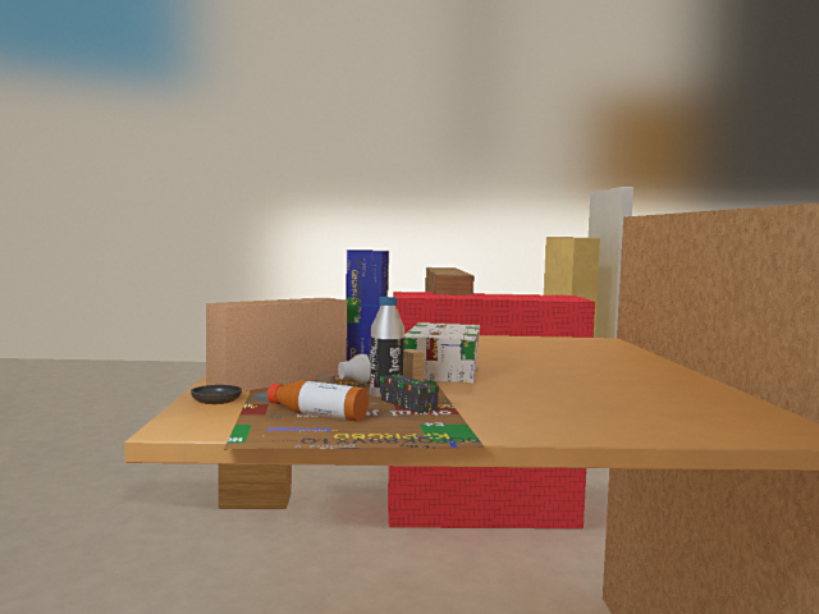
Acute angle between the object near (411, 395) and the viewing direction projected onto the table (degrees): 36
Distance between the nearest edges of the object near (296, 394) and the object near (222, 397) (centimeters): 7.1
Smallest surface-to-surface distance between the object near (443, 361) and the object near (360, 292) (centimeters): 4.5
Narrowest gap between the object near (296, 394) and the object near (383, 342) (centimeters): 12.8
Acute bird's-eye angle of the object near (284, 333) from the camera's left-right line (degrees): 45
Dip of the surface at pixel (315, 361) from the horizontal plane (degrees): 90
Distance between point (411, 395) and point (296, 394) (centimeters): 17.4
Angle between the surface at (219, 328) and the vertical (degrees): 0
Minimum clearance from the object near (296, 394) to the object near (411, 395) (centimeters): 7.8
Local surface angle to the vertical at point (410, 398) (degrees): 0
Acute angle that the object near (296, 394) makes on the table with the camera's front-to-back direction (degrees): 67
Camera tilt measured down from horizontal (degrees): 6
